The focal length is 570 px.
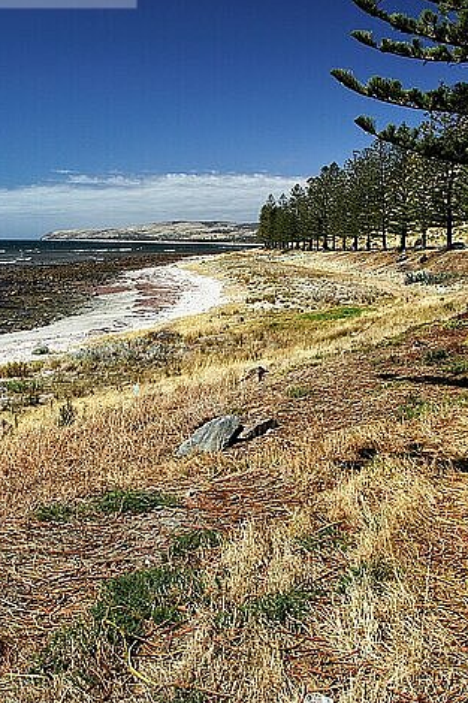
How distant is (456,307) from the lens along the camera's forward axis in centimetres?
1606

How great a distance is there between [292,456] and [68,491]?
2.03m

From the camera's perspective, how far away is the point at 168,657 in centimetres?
273

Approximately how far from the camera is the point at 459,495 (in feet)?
13.5

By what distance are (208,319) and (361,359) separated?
1706 centimetres

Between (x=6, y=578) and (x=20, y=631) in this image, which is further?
(x=6, y=578)

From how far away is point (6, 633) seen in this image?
2923 millimetres

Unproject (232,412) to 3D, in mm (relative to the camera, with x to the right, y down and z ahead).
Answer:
(-23, 782, 7371)

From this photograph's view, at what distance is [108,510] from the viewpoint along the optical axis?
174 inches

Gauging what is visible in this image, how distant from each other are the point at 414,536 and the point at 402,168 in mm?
61052

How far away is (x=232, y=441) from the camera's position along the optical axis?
595 centimetres

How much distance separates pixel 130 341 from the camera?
2038 cm

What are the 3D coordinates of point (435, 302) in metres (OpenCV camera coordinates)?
(6.99, -1.69, 20.04)

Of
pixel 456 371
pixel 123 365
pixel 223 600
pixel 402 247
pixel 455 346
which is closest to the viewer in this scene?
pixel 223 600

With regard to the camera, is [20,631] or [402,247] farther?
[402,247]

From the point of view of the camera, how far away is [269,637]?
2.80 metres

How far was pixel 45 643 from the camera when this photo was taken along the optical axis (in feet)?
9.33

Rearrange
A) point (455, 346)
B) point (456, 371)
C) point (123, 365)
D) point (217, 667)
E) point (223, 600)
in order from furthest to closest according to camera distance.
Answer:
point (123, 365), point (455, 346), point (456, 371), point (223, 600), point (217, 667)

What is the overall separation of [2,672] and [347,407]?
16.0 ft

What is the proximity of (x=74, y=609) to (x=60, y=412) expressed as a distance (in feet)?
25.5

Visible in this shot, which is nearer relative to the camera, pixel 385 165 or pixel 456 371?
pixel 456 371

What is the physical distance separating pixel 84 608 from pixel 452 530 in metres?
2.29

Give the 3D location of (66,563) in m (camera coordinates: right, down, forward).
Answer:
(-1.08, 1.37, 3.64)
